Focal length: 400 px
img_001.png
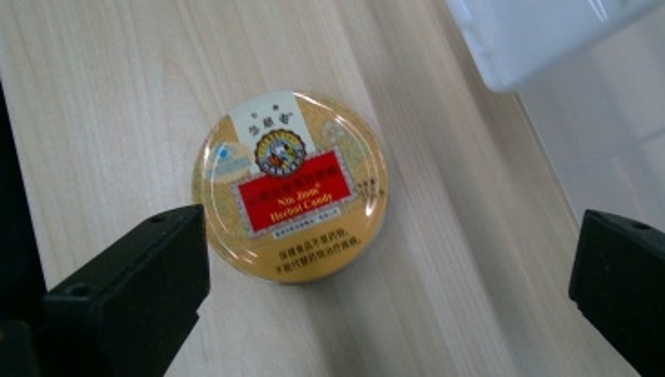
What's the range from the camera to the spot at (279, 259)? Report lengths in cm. 13.6
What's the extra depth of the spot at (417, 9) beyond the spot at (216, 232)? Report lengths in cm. 4.1
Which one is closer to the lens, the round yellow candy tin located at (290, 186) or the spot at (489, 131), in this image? round yellow candy tin located at (290, 186)
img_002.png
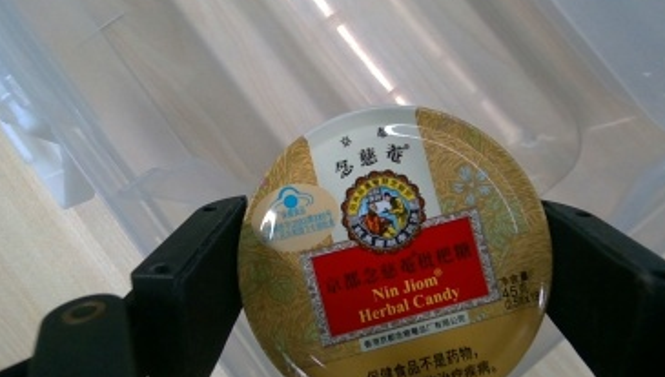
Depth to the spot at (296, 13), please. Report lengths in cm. 21.7
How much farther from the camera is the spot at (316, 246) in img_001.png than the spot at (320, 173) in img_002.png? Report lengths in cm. 6.1
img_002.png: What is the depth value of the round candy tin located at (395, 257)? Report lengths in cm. 7.5
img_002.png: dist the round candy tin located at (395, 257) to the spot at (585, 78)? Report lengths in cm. 20.3
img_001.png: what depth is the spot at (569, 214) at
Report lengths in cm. 16.1
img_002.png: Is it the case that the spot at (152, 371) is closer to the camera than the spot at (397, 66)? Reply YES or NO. YES
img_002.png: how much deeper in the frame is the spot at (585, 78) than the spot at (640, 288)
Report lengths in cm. 15.5
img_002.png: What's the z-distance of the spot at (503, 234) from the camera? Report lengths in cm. 7.5
